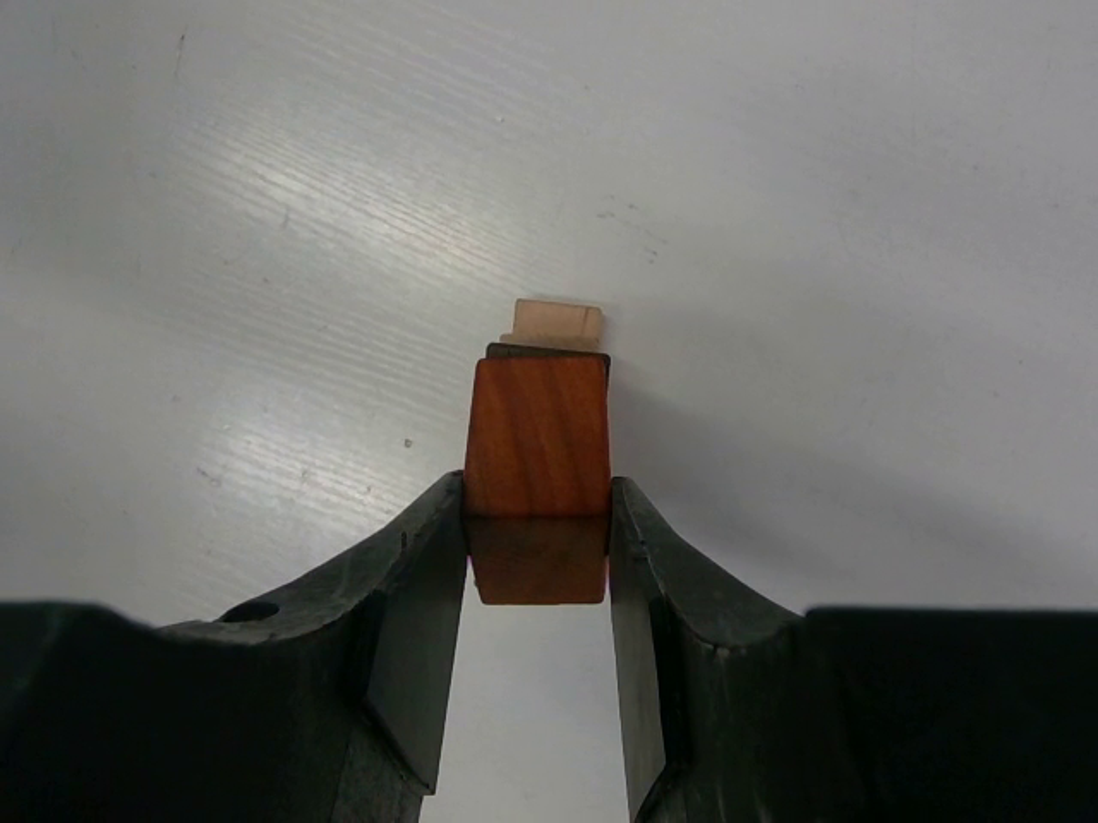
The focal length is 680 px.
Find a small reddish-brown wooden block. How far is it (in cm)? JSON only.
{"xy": [539, 429], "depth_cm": 14.1}
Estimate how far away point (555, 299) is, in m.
0.247
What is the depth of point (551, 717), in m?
0.260
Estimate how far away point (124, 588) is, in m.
0.255
